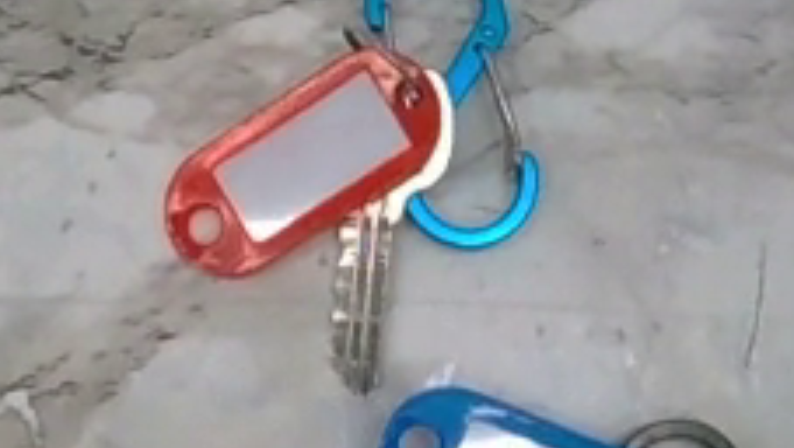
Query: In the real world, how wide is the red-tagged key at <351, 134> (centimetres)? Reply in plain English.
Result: The red-tagged key at <351, 134> has a width of 2.2 centimetres.
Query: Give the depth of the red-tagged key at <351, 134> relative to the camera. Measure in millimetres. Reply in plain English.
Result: The red-tagged key at <351, 134> lies at roughly 221 millimetres from the camera.
